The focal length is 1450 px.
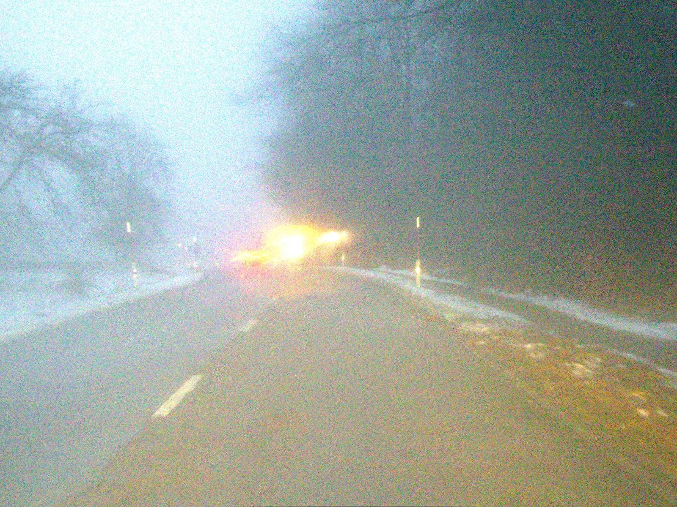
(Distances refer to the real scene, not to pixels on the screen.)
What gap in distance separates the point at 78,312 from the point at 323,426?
60.9ft

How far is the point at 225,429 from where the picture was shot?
11.8 metres

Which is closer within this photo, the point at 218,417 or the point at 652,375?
the point at 218,417

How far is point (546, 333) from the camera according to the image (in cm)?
2352

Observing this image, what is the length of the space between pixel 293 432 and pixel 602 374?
17.0 ft

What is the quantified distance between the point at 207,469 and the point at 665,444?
3.66m

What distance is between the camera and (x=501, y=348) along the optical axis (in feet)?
69.4

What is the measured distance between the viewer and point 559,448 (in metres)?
11.1

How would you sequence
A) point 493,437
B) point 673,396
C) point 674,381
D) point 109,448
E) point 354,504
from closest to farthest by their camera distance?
point 354,504 → point 109,448 → point 493,437 → point 673,396 → point 674,381

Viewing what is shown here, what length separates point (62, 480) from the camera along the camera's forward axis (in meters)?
9.54

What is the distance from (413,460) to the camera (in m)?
10.5

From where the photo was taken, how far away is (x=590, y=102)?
37563 millimetres

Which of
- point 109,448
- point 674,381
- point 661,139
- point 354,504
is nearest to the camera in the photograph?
point 354,504

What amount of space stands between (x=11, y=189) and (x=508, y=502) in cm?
3843

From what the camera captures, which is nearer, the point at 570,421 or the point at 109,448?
the point at 109,448

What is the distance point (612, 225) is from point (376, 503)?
28065 millimetres

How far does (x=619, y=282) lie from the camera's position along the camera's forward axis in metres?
34.2

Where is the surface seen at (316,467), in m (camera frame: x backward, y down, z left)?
(-10.10, 1.48, 0.15)

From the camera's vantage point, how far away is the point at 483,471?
9.95 metres

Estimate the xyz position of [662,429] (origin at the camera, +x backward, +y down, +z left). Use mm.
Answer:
(-11777, 1429, -2635)

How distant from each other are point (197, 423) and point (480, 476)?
316 cm

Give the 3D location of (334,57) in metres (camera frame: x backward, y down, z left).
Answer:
(-39.85, -5.37, 0.10)

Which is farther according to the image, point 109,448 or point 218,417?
point 218,417
